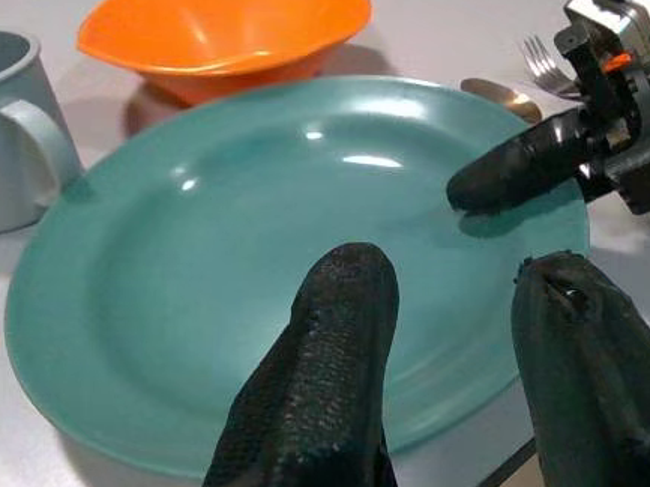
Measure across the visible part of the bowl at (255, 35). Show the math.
True size ≈ 15.1 cm
Edges: (77, 40), (357, 33)
Size in the image = sqrt((357 - 77)^2 + (40 - 33)^2) = 280 px
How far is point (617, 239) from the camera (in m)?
0.287
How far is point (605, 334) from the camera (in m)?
0.071
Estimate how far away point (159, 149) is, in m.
0.288
